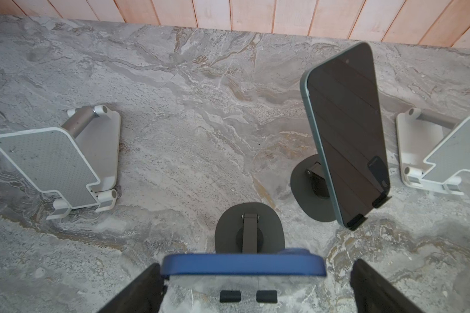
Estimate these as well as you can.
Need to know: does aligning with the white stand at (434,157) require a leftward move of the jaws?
no
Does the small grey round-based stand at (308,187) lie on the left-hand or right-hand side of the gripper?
right
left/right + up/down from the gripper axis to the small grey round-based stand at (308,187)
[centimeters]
7.2 cm to the right, then 5.4 cm down
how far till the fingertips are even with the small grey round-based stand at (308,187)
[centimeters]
15.2 cm
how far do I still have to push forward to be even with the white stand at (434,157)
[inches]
5.5 in
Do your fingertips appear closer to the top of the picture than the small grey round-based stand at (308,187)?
no
